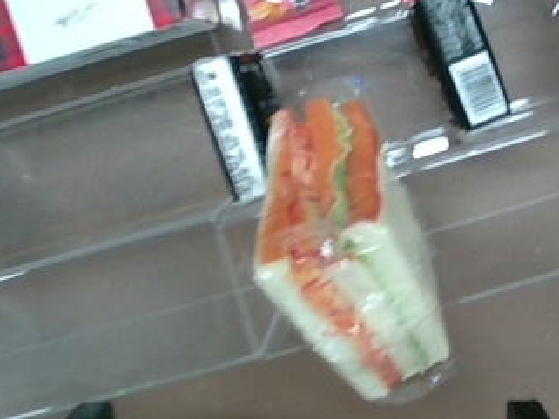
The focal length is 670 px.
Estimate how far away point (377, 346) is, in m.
0.29
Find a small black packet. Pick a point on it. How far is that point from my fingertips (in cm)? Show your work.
Where the fingertips would meet: pixel (317, 408), depth ≈ 15.5 cm
Small black packet: pixel (458, 54), depth ≈ 33.1 cm
Ahead = object depth - fingertip depth = 33.1 - 15.5 = 17.6 cm
Right of the fingertips ≈ 5.9 cm
Down from the fingertips ≈ -11.4 cm
Straight-line distance = sqrt(ahead^2 + right^2 + down^2) = sqrt(17.6^2 + 5.9^2 + (-11.4)^2) = 21.8 cm
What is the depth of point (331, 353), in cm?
28.4
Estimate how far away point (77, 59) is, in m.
0.40
